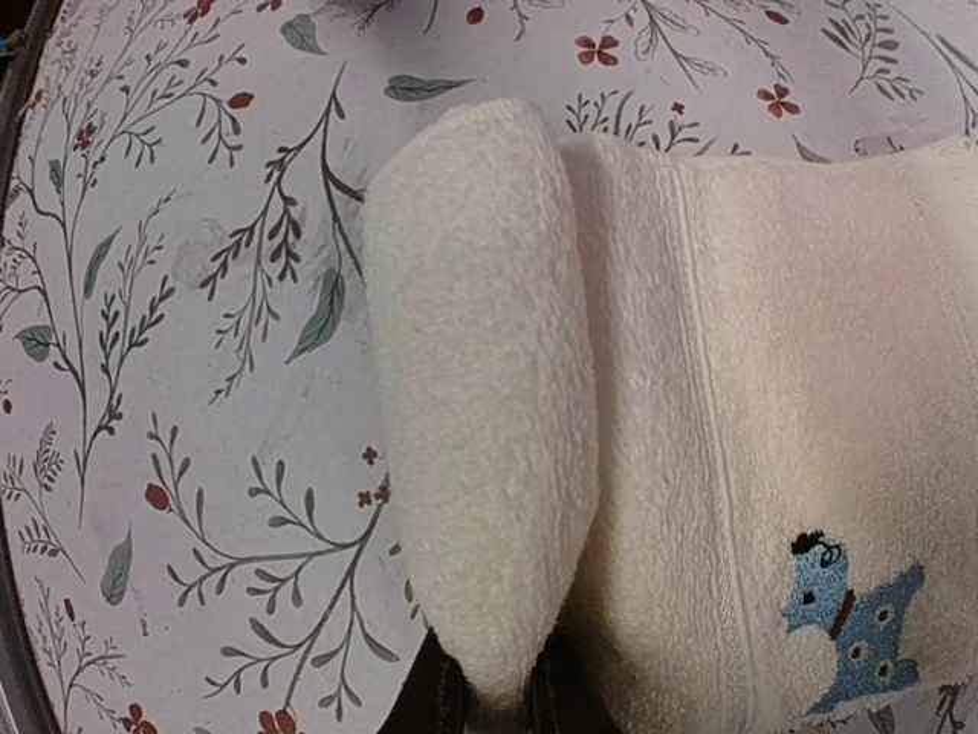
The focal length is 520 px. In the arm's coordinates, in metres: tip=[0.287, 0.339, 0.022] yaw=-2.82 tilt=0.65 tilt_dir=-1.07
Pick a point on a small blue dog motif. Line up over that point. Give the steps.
Small blue dog motif: at (864, 626)
Spot straight below the gripper: (498, 629)
Gap right in the image ~ 0.079 m
Gap up in the image ~ -0.007 m
Image right, in the arm's axes = (cos(yaw), sin(yaw)) = (cos(-2.82), sin(-2.82)) = (-0.949, -0.316)
Image up, in the arm's axes = (-sin(yaw), cos(yaw)) = (0.316, -0.949)
Move = gap right * image right + gap up * image up = 0.079 * (-0.949, -0.316) + (-0.007) * (0.316, -0.949) = (-0.077, -0.018) m
Target = tip + move = (0.287, 0.339) + (-0.077, -0.018) = (0.210, 0.321) m
Distance to move = sqrt((-0.077)**2 + (-0.018)**2) = 0.079 m
Already lined up (within 0.02 m)? 0.079 >= 0.02, so no
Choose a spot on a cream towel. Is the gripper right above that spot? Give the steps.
Cream towel: at (780, 569)
Spot straight below the gripper: (498, 629)
Gap right in the image ~ 0.057 m
Gap up in the image ~ 0.009 m
Image right, in the arm's axes = (cos(yaw), sin(yaw)) = (cos(-2.82), sin(-2.82)) = (-0.949, -0.316)
Image up, in the arm's axes = (-sin(yaw), cos(yaw)) = (0.316, -0.949)
Move = gap right * image right + gap up * image up = 0.057 * (-0.949, -0.316) + 0.009 * (0.316, -0.949) = (-0.051, -0.027) m
Target = tip + move = (0.287, 0.339) + (-0.051, -0.027) = (0.236, 0.312) m
Distance to move = sqrt((-0.051)**2 + (-0.027)**2) = 0.058 m
Lined up (within 0.02 m)? 0.058 >= 0.02, so no
